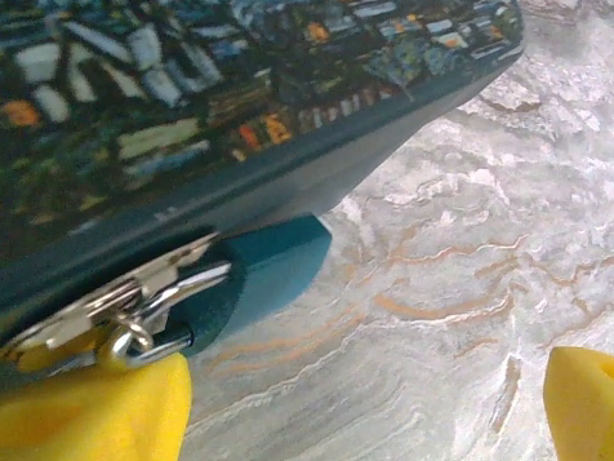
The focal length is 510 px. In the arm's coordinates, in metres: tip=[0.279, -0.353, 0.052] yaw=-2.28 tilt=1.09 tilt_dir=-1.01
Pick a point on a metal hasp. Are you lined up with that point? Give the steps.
Metal hasp: pixel (108, 301)
Where the gripper would land if lowered straight down: (294, 403)
Gap right in the picture: about -0.046 m
Gap up in the picture: about 0.000 m
Picture right, in the arm's axes = (cos(yaw), sin(yaw)) = (cos(-2.28), sin(-2.28)) = (-0.651, -0.759)
Picture up, in the arm's axes = (-sin(yaw), cos(yaw)) = (0.759, -0.651)
Move = gap right * picture right + gap up * picture up = -0.046 * (-0.651, -0.759) + 0.000 * (0.759, -0.651) = (0.030, 0.035) m
New position = tip + move = (0.279, -0.353) + (0.030, 0.035) = (0.309, -0.318) m
Distance to move = sqrt(0.030^2 + 0.035^2) = 0.046 m
Lined up (within 0.02 m)? 0.046 >= 0.02, so no
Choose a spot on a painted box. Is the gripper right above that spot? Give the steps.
Painted box: pixel (199, 67)
Where the gripper would land if lowered straight down: (294, 403)
Gap right in the picture: about -0.044 m
Gap up in the picture: about 0.022 m
Picture right, in the arm's axes = (cos(yaw), sin(yaw)) = (cos(-2.28), sin(-2.28)) = (-0.651, -0.759)
Picture up, in the arm's axes = (-sin(yaw), cos(yaw)) = (0.759, -0.651)
Move = gap right * picture right + gap up * picture up = -0.044 * (-0.651, -0.759) + 0.022 * (0.759, -0.651) = (0.045, 0.019) m
New position = tip + move = (0.279, -0.353) + (0.045, 0.019) = (0.324, -0.334) m
Distance to move = sqrt(0.045^2 + 0.019^2) = 0.049 m
Lined up (within 0.02 m)? 0.049 >= 0.02, so no
